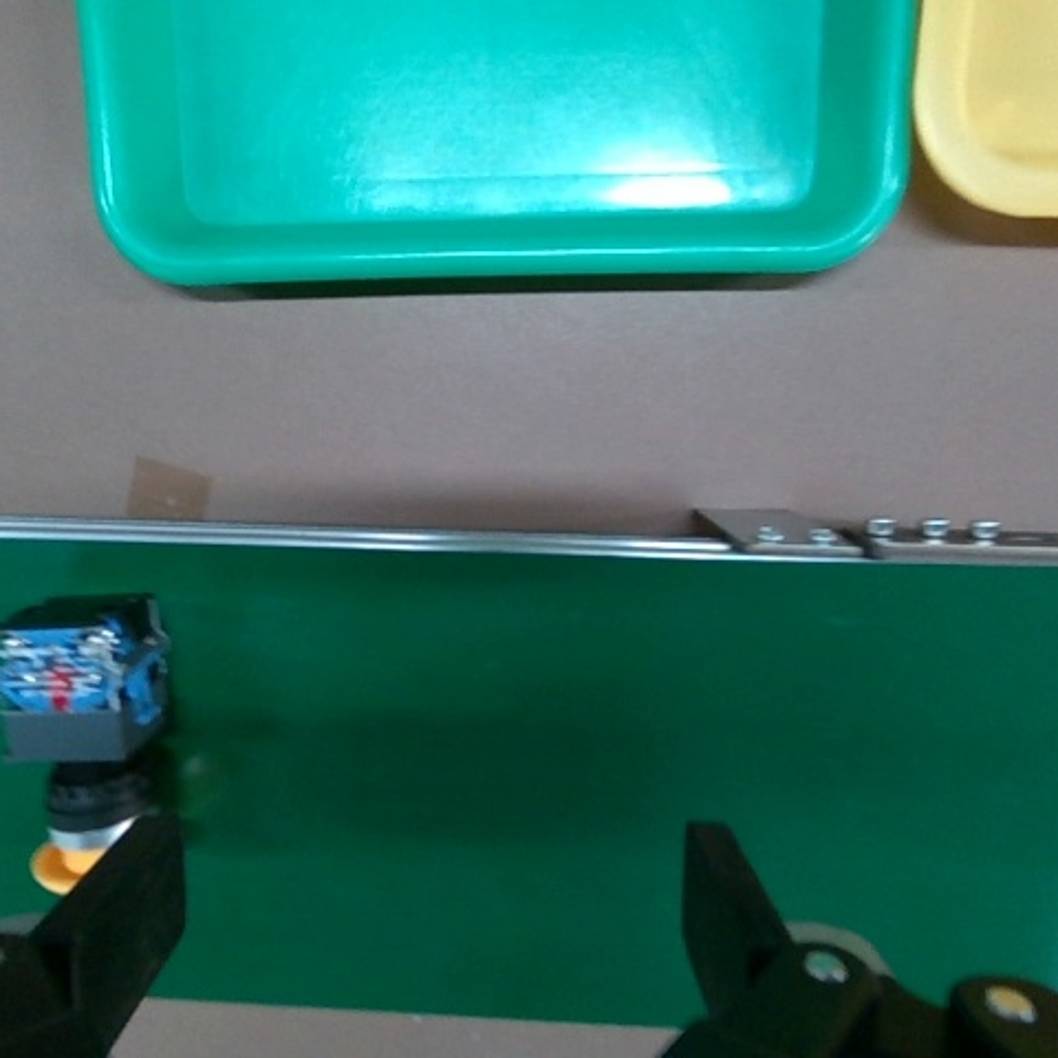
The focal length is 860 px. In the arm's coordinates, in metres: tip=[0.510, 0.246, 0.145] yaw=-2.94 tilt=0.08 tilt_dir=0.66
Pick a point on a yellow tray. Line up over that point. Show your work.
Yellow tray: pixel (1056, 104)
Where the gripper would land: (477, 698)
Error right in the image ≈ 0.182 m
Error up in the image ≈ 0.175 m
Image right, in the arm's axes = (cos(yaw), sin(yaw)) = (cos(-2.94), sin(-2.94)) = (-0.980, -0.200)
Image up, in the arm's axes = (-sin(yaw), cos(yaw)) = (0.200, -0.980)
Move = error right × image right + error up × image up = 0.182 × (-0.980, -0.200) + 0.175 × (0.200, -0.980) = (-0.143, -0.208) m
Goal = tip + move = (0.510, 0.246) + (-0.143, -0.208) = (0.367, 0.038) m
Length of the move = √((-0.143)² + (-0.208)²) = 0.252 m
Already lined up (within 0.02 m)? 0.252 ≥ 0.02, so no
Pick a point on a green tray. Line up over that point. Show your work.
Green tray: pixel (278, 142)
Where the gripper would land: (477, 698)
Error right in the image ≈ -0.069 m
Error up in the image ≈ 0.170 m
Image right, in the arm's axes = (cos(yaw), sin(yaw)) = (cos(-2.94), sin(-2.94)) = (-0.980, -0.200)
Image up, in the arm's axes = (-sin(yaw), cos(yaw)) = (0.200, -0.980)
Move = error right × image right + error up × image up = -0.069 × (-0.980, -0.200) + 0.170 × (0.200, -0.980) = (0.102, -0.153) m
Goal = tip + move = (0.510, 0.246) + (0.102, -0.153) = (0.612, 0.093) m
Length of the move = √(0.102² + (-0.153)²) = 0.184 m
Already lined up (within 0.02 m)? 0.184 ≥ 0.02, so no
